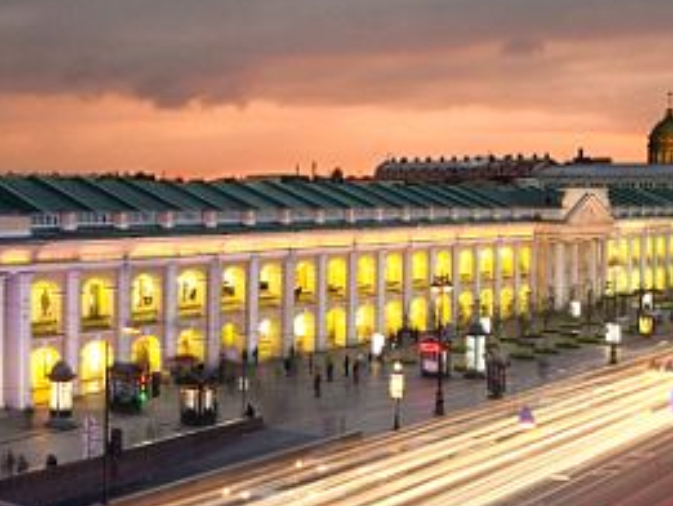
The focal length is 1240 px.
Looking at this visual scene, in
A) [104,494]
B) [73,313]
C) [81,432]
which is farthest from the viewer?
[73,313]

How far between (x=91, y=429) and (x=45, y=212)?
17898 millimetres

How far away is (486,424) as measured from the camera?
59.1m

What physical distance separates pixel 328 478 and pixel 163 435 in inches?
387

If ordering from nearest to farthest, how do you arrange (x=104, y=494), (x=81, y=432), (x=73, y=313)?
(x=104, y=494), (x=81, y=432), (x=73, y=313)

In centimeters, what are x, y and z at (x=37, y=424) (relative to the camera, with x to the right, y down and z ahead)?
(-1353, 775, 5482)

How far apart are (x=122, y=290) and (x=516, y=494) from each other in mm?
29636

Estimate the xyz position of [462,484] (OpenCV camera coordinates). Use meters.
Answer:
(4.38, 8.26, 45.15)

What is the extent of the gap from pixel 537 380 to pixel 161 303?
2260 centimetres

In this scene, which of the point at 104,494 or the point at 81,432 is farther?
the point at 81,432

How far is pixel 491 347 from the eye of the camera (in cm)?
7633

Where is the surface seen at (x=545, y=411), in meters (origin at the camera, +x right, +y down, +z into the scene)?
(9.99, 7.91, 63.39)

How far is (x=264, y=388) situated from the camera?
68.6 metres

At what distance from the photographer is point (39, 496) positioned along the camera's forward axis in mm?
41348

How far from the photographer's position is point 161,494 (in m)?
41.5

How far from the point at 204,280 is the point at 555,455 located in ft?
95.6

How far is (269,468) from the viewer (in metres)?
47.6

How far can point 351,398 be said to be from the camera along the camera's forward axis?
218 ft

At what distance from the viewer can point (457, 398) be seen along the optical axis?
67802 millimetres

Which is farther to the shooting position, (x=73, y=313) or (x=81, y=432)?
(x=73, y=313)

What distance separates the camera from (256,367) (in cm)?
7564

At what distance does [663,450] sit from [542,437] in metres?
4.81
